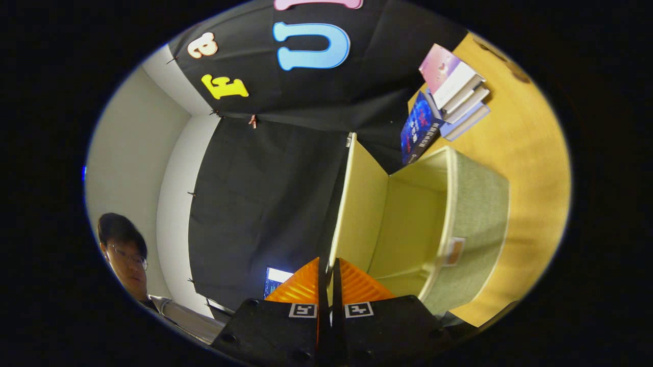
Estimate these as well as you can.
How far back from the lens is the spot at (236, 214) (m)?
About 0.994 metres.
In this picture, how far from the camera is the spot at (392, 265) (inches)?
About 12.7 inches.
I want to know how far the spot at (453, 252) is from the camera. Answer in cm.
Estimated at 14.2 centimetres.
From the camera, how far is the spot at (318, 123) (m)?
About 1.069 metres.
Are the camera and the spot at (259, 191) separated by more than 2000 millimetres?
Nope
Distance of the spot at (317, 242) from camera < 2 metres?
Yep
